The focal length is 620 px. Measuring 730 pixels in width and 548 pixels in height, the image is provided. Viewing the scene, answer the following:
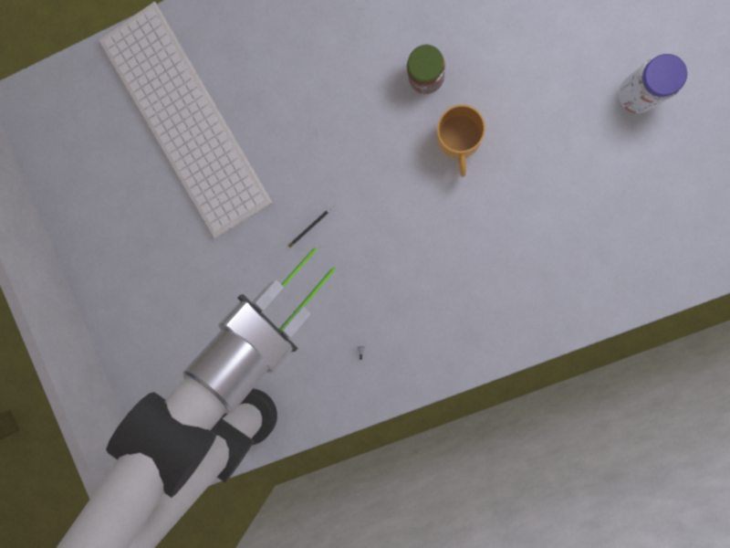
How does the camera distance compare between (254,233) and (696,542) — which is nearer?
(696,542)

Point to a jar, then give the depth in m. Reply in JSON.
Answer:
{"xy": [652, 83], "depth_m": 0.954}

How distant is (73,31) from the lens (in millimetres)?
1845

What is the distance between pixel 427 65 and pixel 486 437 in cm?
93.6

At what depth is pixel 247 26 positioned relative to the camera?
1155mm

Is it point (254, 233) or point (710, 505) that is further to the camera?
point (254, 233)

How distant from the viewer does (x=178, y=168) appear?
1.170m

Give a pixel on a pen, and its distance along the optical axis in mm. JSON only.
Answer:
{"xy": [309, 227], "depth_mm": 1159}

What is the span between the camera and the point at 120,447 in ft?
2.131

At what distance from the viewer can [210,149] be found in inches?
45.69

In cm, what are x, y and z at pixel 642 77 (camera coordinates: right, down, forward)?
(43.0, -30.4, 96.3)

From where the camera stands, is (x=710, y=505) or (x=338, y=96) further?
(x=338, y=96)

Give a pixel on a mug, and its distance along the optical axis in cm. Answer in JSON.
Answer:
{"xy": [460, 133], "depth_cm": 112.0}

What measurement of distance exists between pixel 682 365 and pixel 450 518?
28.15 inches

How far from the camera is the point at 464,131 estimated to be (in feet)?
3.670

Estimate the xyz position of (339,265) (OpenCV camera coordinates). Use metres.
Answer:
(-0.047, -0.016, 1.164)

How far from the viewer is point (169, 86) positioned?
3.811ft

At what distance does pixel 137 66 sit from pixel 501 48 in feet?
2.208

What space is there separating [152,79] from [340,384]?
0.673m

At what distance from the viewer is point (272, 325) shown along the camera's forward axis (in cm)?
76.5
